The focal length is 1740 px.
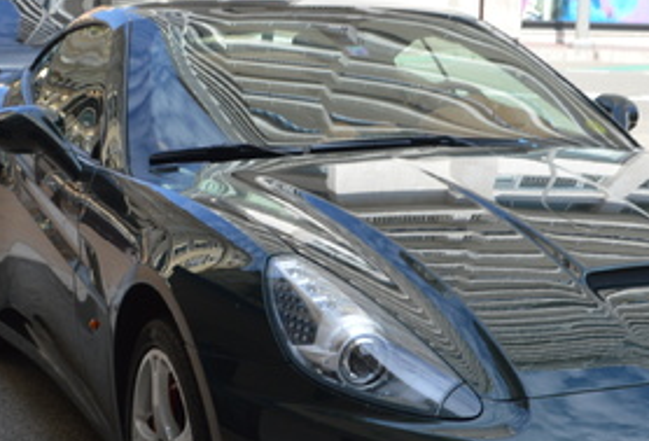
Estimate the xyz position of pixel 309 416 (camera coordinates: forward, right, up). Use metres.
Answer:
(3.53, -0.03, -0.40)

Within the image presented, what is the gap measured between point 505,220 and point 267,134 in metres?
0.92

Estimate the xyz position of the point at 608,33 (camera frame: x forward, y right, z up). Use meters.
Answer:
(34.45, 5.63, 3.71)

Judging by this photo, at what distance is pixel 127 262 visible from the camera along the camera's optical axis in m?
4.33

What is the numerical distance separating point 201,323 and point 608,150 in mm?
1770

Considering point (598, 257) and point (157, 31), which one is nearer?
point (598, 257)

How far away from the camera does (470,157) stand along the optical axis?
4838 mm

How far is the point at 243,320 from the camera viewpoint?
12.3 feet

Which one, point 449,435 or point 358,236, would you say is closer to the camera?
point 449,435

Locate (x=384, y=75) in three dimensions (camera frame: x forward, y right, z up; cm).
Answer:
(524, 18, 43)

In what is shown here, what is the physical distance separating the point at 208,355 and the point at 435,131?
4.92ft

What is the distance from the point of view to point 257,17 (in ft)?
17.7

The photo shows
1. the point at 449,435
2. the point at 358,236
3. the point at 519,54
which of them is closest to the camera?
the point at 449,435

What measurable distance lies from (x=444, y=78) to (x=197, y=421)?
6.09 ft

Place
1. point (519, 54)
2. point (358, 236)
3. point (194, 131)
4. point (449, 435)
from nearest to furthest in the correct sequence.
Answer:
point (449, 435) → point (358, 236) → point (194, 131) → point (519, 54)

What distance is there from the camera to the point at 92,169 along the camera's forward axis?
4.84 meters

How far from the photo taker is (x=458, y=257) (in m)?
3.94

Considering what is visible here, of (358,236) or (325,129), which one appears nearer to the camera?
(358,236)

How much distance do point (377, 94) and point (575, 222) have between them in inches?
43.9

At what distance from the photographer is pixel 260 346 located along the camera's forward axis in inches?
145

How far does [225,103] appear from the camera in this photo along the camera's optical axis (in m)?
4.93

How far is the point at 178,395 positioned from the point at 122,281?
0.44 meters

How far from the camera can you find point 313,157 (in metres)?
4.76
